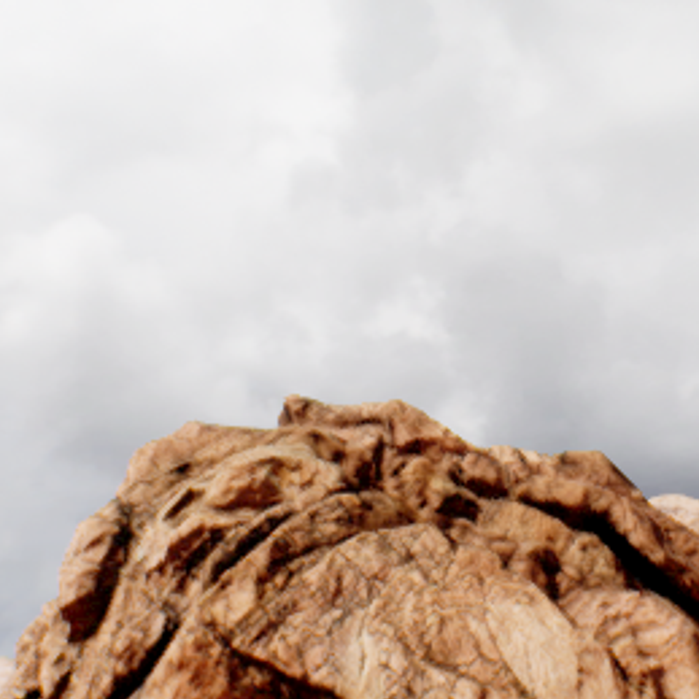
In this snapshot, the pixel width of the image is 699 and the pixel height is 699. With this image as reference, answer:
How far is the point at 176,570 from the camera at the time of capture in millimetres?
32534

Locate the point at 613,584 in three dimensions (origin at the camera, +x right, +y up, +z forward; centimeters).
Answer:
(1136, -988, 3686)

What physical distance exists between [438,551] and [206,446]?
11.8m

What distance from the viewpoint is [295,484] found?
35.6 meters

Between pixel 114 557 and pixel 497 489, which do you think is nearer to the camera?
pixel 114 557

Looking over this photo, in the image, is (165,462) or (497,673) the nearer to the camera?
(497,673)

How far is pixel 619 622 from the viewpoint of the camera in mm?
33972

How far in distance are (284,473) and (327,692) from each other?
8.45m

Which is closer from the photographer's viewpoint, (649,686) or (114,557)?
(649,686)

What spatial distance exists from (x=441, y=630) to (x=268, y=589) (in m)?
5.97

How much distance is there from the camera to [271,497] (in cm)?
3487

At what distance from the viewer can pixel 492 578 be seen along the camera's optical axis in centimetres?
3281

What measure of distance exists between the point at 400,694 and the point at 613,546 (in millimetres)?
15185

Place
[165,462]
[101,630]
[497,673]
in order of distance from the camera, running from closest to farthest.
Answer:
[497,673] → [101,630] → [165,462]

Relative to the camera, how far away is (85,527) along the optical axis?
3485cm

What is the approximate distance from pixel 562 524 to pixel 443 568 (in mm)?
8605

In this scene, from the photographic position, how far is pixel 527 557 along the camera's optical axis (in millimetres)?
36180

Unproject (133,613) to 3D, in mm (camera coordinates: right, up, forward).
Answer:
(-6830, -8815, 32979)

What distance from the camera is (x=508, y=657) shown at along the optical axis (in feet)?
100

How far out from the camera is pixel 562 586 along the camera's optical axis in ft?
118

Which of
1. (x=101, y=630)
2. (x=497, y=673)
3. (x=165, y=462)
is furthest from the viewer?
(x=165, y=462)

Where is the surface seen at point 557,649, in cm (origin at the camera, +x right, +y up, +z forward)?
(744, -1027, 3096)

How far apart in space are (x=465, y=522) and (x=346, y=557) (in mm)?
7376
